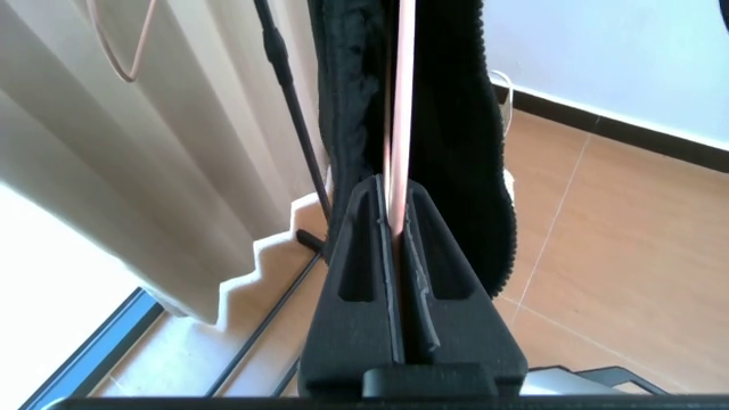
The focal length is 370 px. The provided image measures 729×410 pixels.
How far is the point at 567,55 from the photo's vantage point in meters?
1.257

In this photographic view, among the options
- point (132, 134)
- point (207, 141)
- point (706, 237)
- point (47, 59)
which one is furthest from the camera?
point (706, 237)

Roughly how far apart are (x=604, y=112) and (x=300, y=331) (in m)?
1.296

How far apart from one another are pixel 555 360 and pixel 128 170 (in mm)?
1133

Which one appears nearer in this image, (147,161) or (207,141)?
(147,161)

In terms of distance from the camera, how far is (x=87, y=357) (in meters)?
1.101

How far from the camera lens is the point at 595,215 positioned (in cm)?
119.7

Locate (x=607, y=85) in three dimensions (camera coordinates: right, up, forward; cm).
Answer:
(84.1, 40.9, 124.8)

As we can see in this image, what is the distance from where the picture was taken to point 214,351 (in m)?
1.115

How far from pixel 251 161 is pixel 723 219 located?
1.423m

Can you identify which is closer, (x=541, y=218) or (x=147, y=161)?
(x=147, y=161)

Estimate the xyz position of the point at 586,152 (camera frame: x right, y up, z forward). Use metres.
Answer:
(0.824, 0.198, 1.345)

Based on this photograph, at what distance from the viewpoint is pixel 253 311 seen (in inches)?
46.20

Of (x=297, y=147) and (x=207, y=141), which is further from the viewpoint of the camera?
(x=297, y=147)

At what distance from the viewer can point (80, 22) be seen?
60.6 centimetres

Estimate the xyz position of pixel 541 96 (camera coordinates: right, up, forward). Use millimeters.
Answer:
(694, 421, 1413)

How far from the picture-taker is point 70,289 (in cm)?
101.9

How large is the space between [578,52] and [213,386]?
155.0 cm

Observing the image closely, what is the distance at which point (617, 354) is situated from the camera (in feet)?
3.155

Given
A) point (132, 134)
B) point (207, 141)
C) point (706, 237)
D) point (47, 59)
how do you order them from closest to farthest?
point (47, 59) → point (132, 134) → point (207, 141) → point (706, 237)

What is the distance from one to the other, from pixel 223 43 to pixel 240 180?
0.354m

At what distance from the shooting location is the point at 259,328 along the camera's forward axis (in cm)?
113.2

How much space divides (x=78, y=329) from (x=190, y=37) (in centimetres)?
94.0
